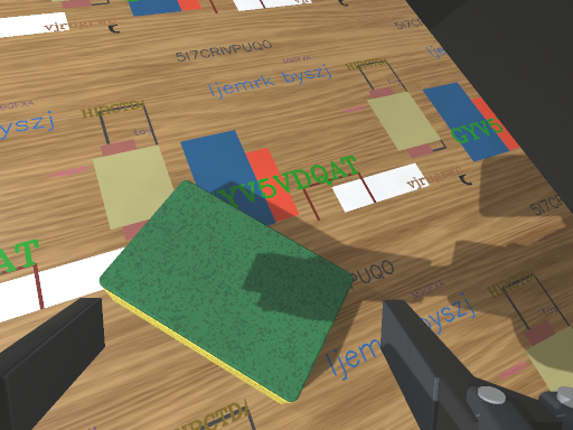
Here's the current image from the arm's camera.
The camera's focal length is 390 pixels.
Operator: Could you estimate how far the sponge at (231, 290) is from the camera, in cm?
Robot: 20.2 centimeters
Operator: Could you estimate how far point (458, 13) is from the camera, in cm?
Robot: 169.3 centimeters
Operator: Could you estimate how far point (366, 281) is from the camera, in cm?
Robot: 25.2 centimeters
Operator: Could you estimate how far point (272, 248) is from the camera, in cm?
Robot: 21.7 centimeters
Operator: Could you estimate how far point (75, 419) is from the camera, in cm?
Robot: 19.1 centimeters
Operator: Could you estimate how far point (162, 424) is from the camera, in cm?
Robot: 19.6 centimeters
